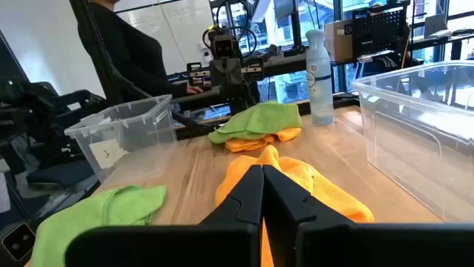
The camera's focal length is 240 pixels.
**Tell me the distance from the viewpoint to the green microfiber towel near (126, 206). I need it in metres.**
0.381

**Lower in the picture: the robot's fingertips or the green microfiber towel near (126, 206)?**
the green microfiber towel near (126, 206)

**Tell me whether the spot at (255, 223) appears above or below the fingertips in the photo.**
below

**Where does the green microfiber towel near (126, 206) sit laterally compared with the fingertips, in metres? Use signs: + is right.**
-0.195

